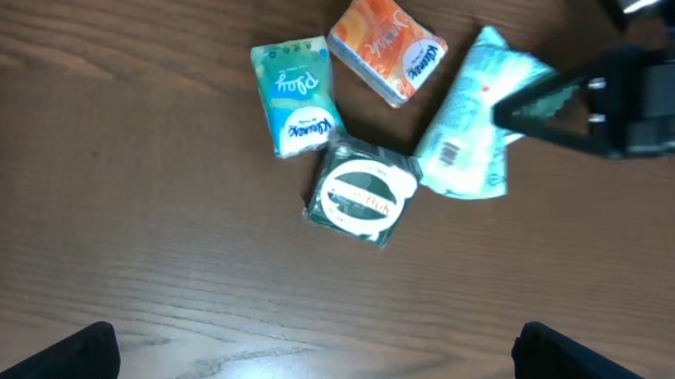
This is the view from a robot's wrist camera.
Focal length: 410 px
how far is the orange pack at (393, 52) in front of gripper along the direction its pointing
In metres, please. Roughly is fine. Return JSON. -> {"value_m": 0.23}
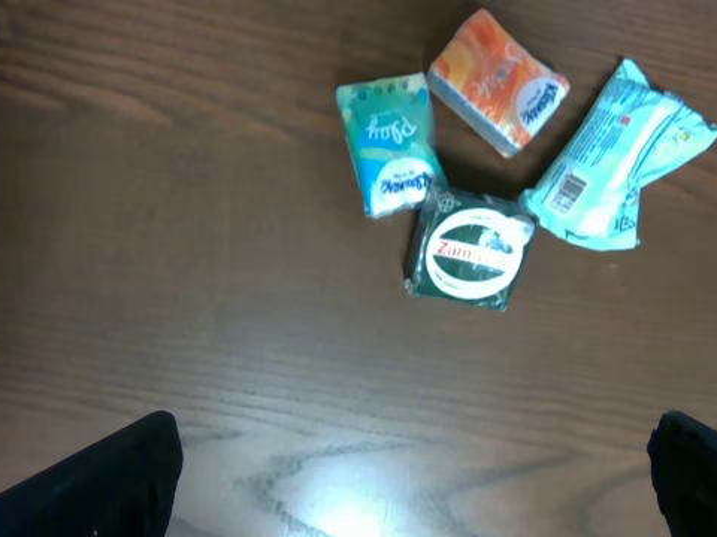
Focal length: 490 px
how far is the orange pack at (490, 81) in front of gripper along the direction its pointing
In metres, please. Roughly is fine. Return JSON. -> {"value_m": 0.23}
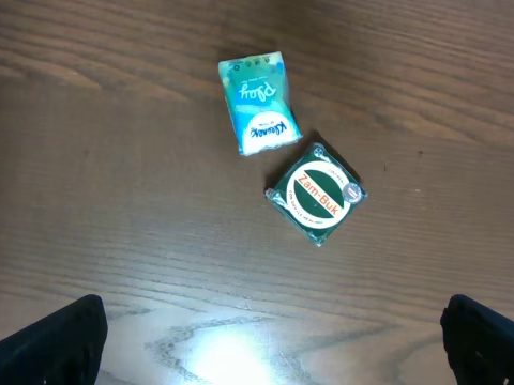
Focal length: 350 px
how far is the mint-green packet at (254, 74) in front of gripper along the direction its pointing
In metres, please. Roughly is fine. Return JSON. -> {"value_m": 0.22}
